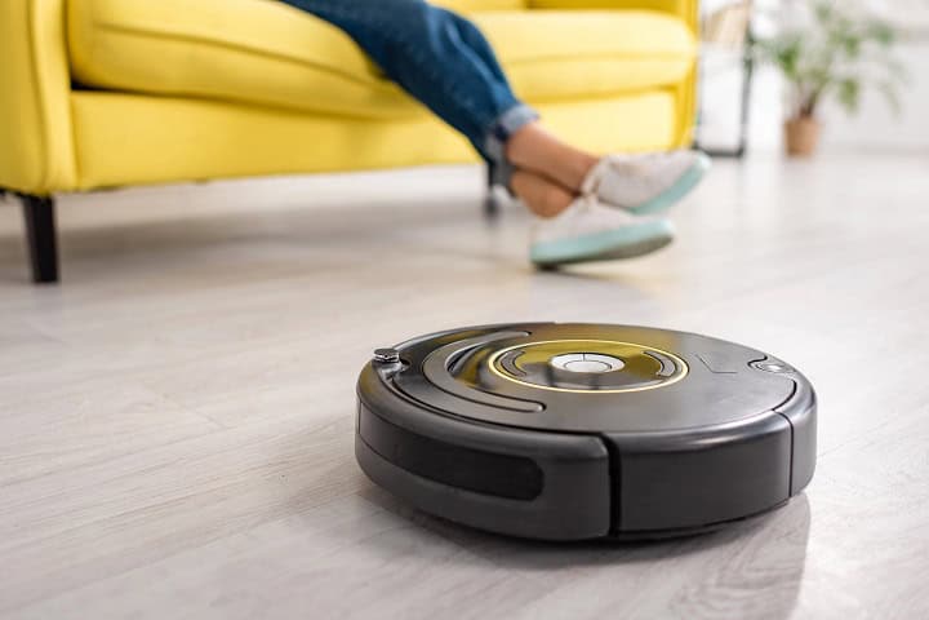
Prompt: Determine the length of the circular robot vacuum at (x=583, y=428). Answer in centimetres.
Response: I make the circular robot vacuum at (x=583, y=428) about 36.5 centimetres.

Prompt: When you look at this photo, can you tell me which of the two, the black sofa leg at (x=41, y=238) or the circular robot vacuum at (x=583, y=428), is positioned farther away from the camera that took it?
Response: the black sofa leg

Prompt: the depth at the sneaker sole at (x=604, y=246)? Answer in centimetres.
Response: It's about 195.5 centimetres away.

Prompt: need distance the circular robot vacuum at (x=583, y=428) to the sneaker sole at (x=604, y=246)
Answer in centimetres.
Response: Close to 80.6 centimetres.

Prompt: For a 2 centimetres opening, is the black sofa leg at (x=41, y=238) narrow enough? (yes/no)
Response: No

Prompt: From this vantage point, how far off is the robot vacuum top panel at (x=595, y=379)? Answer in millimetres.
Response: Maybe 1244 millimetres.

